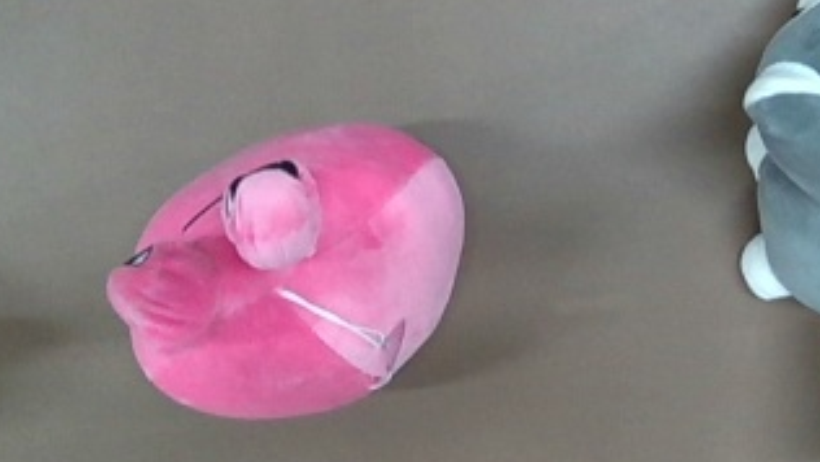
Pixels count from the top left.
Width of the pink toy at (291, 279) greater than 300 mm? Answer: No
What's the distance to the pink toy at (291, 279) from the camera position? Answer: 466 mm
